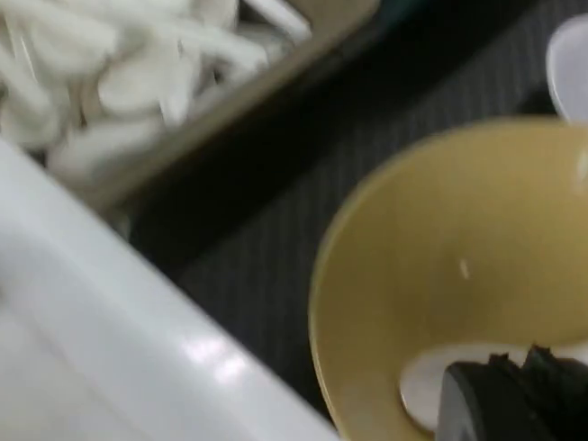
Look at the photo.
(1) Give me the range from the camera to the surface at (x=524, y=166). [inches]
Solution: About 17.2 inches.
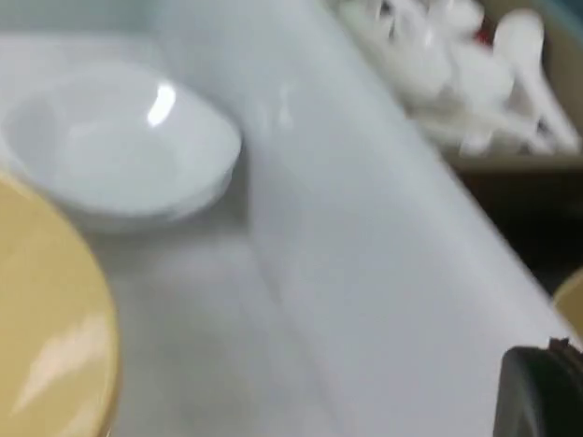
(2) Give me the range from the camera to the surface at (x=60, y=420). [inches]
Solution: About 11.1 inches.
